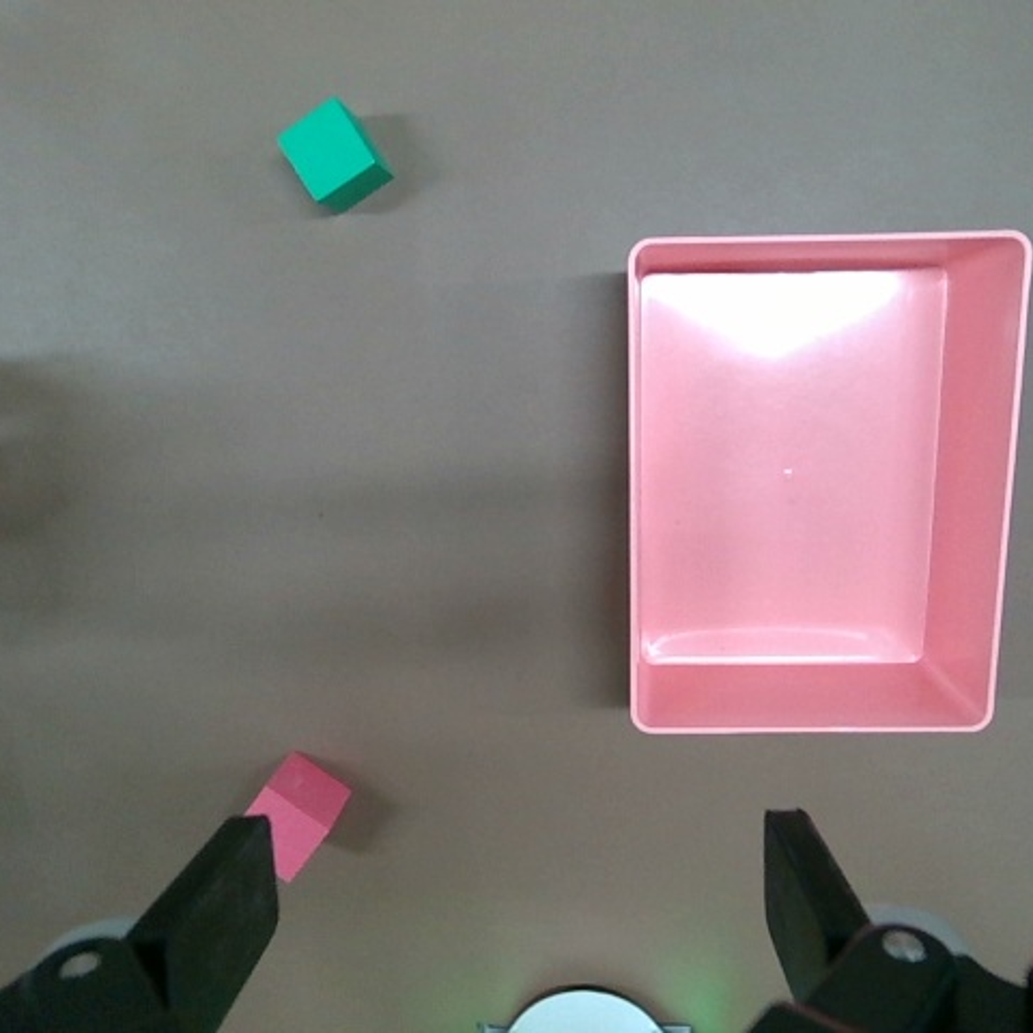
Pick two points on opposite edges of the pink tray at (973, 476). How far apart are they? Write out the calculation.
Actual span ≈ 32.5 cm
Edges: (829, 238), (832, 731)
Span in pixels = √((832 − 829)² + (731 − 238)²) = 493 px
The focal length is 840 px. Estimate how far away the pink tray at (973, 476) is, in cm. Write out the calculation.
Depth = focal length × actual span ÷ span in pixels = 840 × 32.5 ÷ 493 = 55.4 cm
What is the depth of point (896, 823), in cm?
67.8
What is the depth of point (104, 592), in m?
0.671
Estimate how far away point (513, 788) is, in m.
0.688
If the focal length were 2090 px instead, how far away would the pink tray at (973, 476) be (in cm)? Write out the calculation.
Depth = focal length × actual span ÷ span in pixels = 2090 × 32.5 ÷ 493 = 137.8 cm
